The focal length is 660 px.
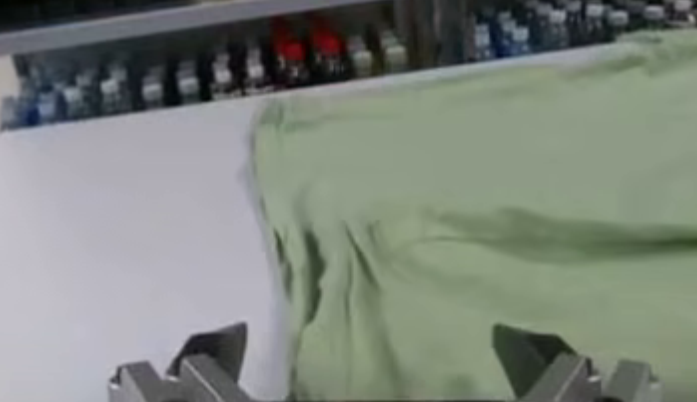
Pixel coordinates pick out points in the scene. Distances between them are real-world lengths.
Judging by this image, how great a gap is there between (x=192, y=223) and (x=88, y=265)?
0.191ft

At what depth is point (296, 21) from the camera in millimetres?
1484

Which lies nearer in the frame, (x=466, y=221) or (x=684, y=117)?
(x=466, y=221)

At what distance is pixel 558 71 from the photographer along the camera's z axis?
0.492m

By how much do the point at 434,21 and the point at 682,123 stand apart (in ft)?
2.984

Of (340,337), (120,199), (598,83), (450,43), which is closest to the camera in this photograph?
(340,337)

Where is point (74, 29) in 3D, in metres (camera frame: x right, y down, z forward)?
(-0.516, -0.323, 1.214)

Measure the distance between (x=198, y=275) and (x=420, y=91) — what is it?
0.242 metres

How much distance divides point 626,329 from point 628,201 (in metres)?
0.098

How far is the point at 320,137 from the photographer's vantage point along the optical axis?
44.2cm

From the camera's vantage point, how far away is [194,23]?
49.11 inches

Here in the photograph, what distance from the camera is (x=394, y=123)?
44.8 centimetres

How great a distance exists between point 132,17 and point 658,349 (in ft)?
3.847

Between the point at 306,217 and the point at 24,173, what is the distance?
219 millimetres

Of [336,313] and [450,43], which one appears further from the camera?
[450,43]

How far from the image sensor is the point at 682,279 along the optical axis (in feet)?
0.925

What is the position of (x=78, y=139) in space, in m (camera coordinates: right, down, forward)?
(-0.203, -0.047, 0.487)

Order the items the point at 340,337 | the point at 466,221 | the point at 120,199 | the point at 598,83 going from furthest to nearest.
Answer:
1. the point at 598,83
2. the point at 120,199
3. the point at 466,221
4. the point at 340,337

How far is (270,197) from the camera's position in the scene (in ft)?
1.234

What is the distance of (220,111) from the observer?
50.7 centimetres

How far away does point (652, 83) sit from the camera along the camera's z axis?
0.468 m

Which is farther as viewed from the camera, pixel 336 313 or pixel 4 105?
pixel 4 105

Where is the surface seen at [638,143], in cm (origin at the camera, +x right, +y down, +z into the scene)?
(17.0, -3.4, 39.2)
